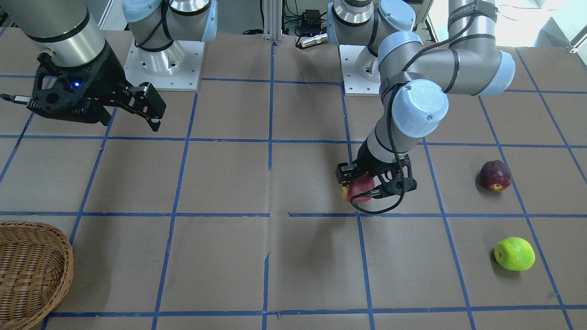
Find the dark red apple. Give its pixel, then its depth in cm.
(495, 175), 87.2 cm
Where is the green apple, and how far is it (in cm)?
(513, 254), 76.2 cm
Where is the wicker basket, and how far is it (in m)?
(36, 260), 0.748 m
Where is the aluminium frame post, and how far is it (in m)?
(272, 9), 1.089 m
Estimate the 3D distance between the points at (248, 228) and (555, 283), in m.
0.783
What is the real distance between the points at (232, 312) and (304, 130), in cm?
54.7
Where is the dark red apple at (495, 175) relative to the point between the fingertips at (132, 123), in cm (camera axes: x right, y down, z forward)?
83.9, 10.0, 29.7
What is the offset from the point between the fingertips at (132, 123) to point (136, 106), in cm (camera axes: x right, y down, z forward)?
3.9, -1.9, -6.4
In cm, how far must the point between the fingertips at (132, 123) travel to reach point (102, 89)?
13.0
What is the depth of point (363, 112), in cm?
104.2
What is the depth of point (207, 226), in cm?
83.0
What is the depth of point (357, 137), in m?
0.990
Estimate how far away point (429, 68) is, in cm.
52.0
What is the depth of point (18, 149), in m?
0.912
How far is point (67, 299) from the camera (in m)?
0.725
